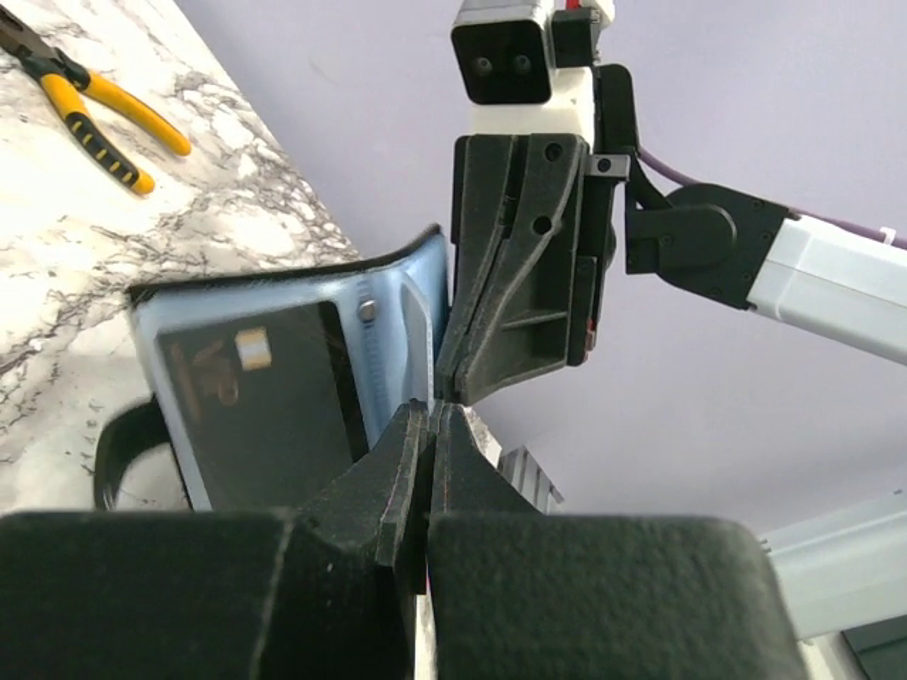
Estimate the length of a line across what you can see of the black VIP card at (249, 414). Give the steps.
Actual span ~ 5.2 cm
Endpoints: (187, 428), (354, 392)
Span in pixels = sqrt((354 - 187)**2 + (428 - 392)**2) = 171 px
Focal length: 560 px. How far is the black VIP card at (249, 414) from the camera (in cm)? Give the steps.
Distance = focal length * actual span / span in pixels = 560 * 5.2 / 171 = 17.0 cm
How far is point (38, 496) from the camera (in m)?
0.225
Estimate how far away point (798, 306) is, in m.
0.294
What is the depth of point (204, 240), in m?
0.399
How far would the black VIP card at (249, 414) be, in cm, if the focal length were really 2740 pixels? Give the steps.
Distance = focal length * actual span / span in pixels = 2740 * 5.2 / 171 = 83.3 cm
